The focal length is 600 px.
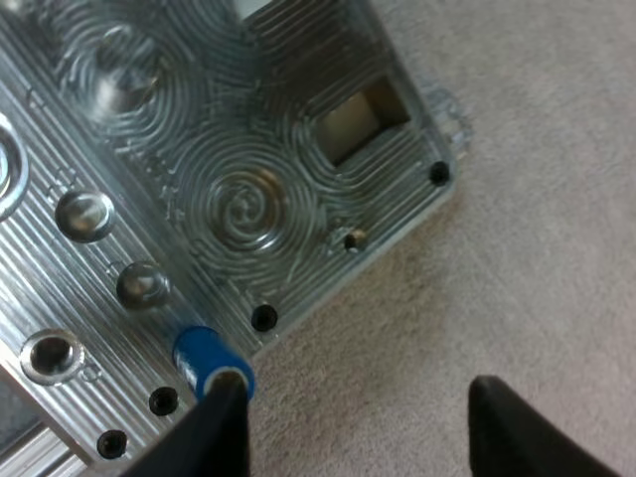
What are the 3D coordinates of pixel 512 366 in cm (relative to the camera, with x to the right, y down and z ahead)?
(10.8, 6.9, 35.2)

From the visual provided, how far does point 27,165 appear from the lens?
194mm

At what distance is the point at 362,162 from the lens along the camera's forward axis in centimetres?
24.1

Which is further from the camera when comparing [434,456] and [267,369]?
[434,456]

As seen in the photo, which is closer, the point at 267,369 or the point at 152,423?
the point at 152,423

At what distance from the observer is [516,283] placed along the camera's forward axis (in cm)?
34.9

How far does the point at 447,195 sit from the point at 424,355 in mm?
107

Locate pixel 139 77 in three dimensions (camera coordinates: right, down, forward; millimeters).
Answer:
(-62, -57, 204)

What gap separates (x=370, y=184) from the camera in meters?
0.243

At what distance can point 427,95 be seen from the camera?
31.4 centimetres

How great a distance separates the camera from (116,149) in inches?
8.03

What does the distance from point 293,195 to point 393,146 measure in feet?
0.155

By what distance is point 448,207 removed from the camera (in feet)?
1.070

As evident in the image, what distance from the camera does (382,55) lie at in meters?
0.238

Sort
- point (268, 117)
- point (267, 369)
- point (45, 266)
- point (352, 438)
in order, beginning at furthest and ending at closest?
point (352, 438), point (267, 369), point (268, 117), point (45, 266)

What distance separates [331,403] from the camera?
308mm

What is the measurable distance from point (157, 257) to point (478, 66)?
207 millimetres

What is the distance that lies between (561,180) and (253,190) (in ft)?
0.693

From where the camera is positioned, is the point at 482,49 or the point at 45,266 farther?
the point at 482,49

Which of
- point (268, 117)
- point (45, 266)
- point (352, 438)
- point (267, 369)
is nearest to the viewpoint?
point (45, 266)

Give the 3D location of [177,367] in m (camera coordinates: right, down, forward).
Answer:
(-0.053, 0.043, 0.217)

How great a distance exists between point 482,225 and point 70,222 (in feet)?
0.716

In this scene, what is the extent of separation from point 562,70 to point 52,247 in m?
0.288
